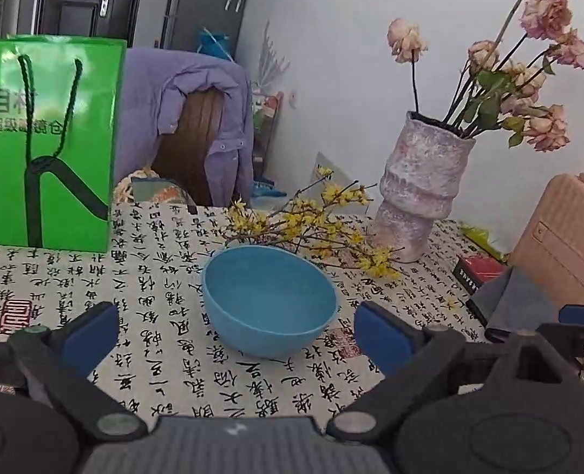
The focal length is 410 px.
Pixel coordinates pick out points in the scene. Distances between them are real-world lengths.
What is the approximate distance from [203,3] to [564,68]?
2568mm

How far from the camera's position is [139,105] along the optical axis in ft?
3.307

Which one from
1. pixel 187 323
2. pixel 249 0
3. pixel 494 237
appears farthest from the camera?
pixel 249 0

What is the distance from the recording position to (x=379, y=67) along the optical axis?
131.2 centimetres

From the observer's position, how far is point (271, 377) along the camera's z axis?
1.320 ft

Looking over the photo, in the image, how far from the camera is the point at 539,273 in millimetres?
621

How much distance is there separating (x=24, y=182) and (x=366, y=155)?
1.166 m

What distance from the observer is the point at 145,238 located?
1.799 ft

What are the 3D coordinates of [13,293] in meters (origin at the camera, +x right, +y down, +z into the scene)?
(-0.311, 0.071, 0.377)

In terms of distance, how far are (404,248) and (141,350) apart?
0.459 meters

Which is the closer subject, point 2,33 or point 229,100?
point 229,100

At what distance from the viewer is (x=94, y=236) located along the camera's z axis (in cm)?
47.5

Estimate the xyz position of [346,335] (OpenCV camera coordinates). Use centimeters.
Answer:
(6.9, 12.1, 49.0)

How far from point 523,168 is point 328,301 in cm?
64.7

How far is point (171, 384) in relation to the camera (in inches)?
14.10

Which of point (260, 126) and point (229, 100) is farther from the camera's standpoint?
point (260, 126)

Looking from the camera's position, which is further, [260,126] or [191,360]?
[260,126]

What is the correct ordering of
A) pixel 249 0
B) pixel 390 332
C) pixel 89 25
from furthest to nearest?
pixel 89 25 > pixel 249 0 > pixel 390 332

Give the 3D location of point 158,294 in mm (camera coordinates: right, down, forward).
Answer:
(-157, 70, 459)

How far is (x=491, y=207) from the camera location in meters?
0.896

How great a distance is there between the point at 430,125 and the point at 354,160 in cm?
84.6

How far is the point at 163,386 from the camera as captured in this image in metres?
0.354

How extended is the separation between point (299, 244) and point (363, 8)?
3.806 feet
